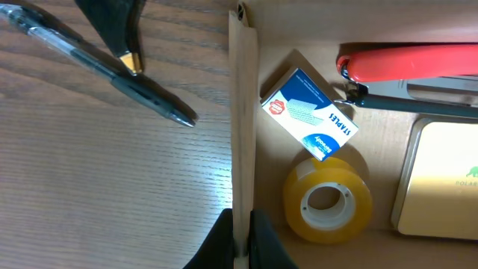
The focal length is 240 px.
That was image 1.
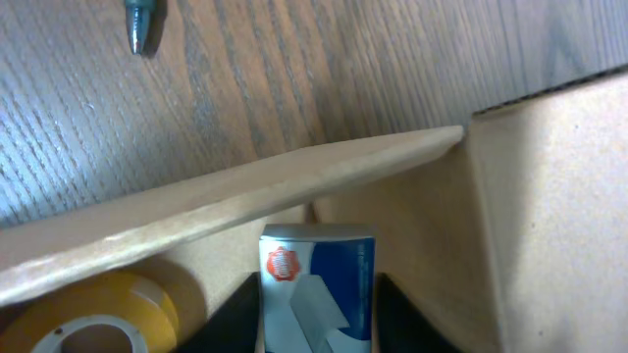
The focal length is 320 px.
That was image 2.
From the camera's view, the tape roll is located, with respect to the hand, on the left.
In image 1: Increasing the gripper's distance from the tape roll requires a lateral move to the left.
